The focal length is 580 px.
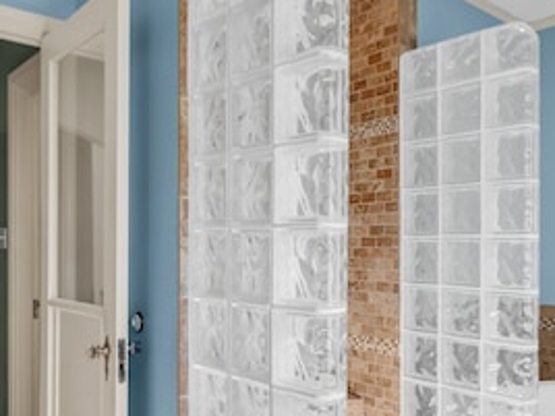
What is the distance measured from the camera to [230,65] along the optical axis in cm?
168

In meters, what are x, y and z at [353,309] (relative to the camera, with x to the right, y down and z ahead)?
(0.40, 0.52, 2.92)

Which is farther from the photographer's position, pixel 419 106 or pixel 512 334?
pixel 419 106

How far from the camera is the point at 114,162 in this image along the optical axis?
6.36ft

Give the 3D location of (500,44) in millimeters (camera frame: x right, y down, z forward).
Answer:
(839, -606, 2144)

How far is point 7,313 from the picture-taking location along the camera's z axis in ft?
11.5

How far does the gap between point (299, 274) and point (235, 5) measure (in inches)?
29.9

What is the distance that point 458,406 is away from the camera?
7.17 feet

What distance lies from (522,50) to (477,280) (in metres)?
0.86

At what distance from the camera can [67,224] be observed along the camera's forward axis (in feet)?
7.70

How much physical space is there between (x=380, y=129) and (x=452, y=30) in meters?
0.73

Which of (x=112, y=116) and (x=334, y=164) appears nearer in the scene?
(x=334, y=164)

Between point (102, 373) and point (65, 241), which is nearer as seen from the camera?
point (102, 373)

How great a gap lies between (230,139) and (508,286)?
1.15m

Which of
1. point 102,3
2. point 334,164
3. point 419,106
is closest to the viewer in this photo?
point 334,164

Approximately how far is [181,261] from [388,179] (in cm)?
129

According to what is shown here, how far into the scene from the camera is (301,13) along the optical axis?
1455 millimetres

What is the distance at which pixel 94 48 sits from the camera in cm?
219

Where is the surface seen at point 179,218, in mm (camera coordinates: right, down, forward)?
(-279, 41, 1852)

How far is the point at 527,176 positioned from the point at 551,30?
73.9 inches

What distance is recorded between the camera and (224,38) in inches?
67.8

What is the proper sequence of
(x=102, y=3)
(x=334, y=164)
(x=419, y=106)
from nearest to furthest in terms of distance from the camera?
1. (x=334, y=164)
2. (x=102, y=3)
3. (x=419, y=106)

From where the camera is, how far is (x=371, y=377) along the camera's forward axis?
2.75m
